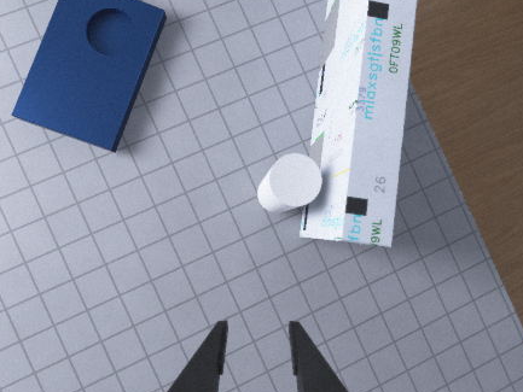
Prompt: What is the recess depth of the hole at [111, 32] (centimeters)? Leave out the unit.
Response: 0.5

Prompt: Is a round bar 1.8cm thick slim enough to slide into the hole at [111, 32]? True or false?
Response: True.

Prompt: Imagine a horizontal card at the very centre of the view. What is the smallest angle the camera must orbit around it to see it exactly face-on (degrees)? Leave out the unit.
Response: 8

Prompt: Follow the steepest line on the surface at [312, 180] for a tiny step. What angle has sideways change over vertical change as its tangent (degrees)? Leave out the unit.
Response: 90

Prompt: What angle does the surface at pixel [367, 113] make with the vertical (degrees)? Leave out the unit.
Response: 90

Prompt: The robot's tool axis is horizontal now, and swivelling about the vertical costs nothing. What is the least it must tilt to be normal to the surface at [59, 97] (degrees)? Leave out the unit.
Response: 90

